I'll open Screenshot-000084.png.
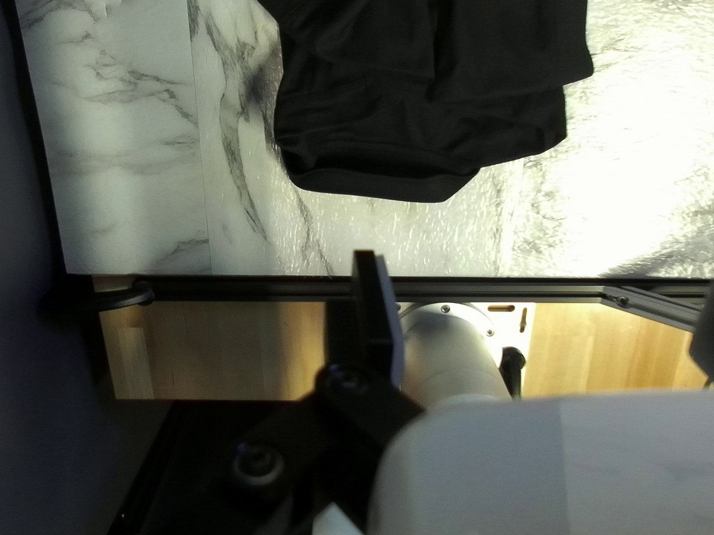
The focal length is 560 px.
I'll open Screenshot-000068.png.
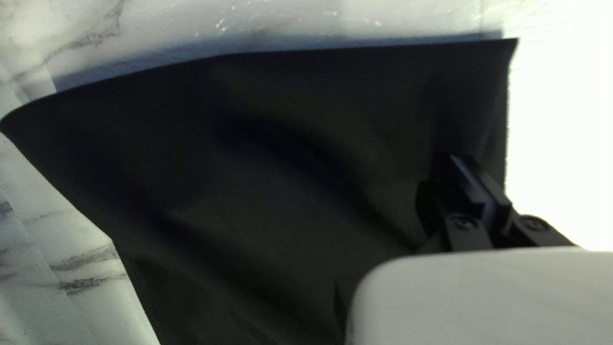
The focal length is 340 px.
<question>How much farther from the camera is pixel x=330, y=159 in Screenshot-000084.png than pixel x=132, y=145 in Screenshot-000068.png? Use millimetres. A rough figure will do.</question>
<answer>339 millimeters</answer>
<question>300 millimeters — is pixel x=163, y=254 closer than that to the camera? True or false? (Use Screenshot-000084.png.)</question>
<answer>false</answer>
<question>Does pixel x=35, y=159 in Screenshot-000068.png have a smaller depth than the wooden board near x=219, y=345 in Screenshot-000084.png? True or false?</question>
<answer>true</answer>
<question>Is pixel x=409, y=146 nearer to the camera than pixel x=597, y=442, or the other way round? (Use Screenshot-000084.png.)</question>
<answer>pixel x=597, y=442</answer>
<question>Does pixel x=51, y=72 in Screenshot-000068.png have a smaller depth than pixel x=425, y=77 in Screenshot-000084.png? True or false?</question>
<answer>true</answer>
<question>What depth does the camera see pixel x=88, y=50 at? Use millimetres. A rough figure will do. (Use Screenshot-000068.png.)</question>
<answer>182 millimeters</answer>
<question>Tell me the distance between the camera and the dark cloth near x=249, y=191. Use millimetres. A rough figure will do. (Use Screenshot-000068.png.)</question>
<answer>177 millimeters</answer>
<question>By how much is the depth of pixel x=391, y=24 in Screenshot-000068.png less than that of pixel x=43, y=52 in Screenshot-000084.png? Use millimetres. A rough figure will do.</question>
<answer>348 millimeters</answer>
